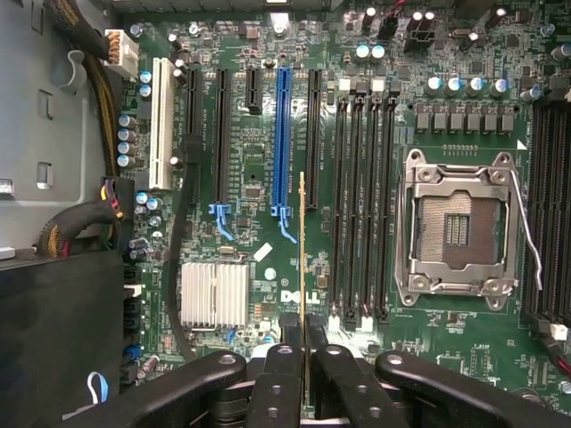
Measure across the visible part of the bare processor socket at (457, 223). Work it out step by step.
Physical span ≈ 8.3 cm
Edges: (455, 295), (460, 165)
Apparent span = √((460 - 455)² + (295 - 165)²) = 130 px
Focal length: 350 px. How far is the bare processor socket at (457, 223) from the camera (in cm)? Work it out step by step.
Depth = focal length · physical span / apparent span = 350 · 8.3 / 130 = 22.3 cm
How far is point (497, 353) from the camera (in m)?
0.229
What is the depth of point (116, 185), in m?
0.224
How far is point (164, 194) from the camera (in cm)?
24.5
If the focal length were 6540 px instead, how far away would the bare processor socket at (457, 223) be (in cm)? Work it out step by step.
Depth = focal length · physical span / apparent span = 6540 · 8.3 / 130 = 417.6 cm
